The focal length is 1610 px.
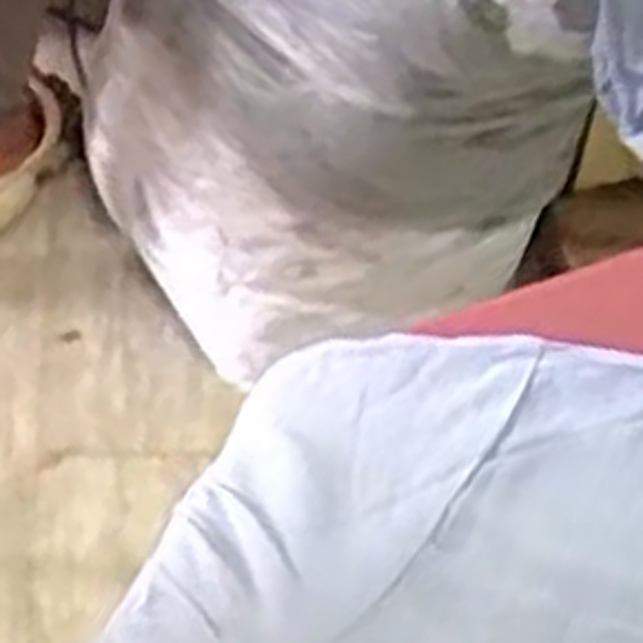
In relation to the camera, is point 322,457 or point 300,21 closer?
point 322,457

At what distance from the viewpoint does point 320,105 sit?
1.591 meters

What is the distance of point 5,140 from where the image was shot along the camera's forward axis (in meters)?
1.780

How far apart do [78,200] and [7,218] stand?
0.276 feet

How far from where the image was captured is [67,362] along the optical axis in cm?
171.2

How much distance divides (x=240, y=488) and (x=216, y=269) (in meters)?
1.177

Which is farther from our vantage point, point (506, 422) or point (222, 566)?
point (506, 422)

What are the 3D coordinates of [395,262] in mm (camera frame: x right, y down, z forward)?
(72, -57, 1564)

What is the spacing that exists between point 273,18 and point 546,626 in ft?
3.658

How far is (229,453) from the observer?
20.98 inches

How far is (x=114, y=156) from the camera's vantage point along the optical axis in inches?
70.19

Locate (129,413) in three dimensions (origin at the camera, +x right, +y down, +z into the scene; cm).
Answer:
(-20.1, 9.6, 170.1)

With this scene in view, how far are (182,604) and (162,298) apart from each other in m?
1.305

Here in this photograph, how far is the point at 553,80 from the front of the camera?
152.2cm

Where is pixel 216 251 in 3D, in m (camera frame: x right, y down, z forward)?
(-0.110, -0.073, 1.682)

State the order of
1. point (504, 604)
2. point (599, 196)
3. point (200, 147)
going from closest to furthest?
1. point (504, 604)
2. point (200, 147)
3. point (599, 196)

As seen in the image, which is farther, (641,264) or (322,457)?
(641,264)

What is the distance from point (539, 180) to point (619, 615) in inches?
47.32

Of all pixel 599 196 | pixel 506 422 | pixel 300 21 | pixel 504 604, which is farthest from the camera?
pixel 599 196

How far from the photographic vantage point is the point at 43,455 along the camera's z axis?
1.640 meters

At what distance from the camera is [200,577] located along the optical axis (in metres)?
0.494

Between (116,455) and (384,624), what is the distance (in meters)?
1.151

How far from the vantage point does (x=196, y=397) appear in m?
1.703
